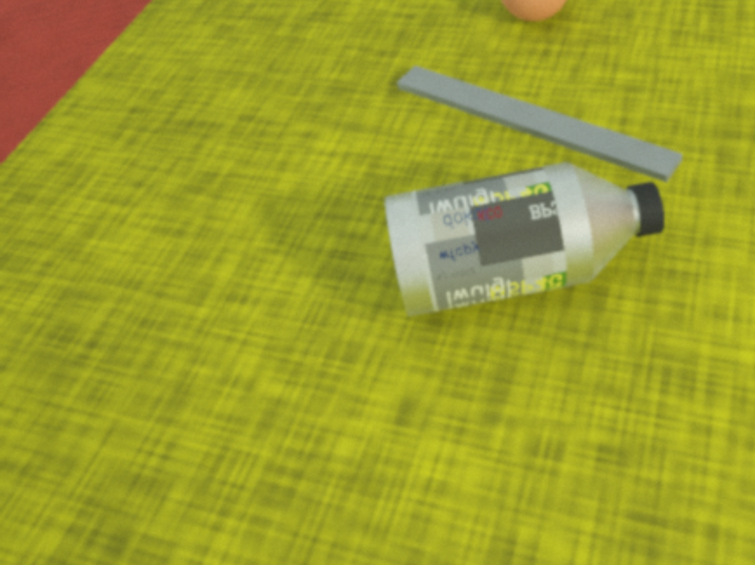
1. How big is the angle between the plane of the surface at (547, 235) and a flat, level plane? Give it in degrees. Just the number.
48
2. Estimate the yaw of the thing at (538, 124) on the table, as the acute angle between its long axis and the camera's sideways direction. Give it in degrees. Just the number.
38
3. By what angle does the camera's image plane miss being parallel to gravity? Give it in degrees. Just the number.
50
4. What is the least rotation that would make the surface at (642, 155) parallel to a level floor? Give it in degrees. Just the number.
1
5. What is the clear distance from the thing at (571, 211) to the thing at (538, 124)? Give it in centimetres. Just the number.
5
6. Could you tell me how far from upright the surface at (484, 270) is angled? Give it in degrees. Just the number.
21
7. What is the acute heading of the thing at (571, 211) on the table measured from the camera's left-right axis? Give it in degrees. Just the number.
5
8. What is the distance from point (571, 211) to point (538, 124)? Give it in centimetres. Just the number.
15
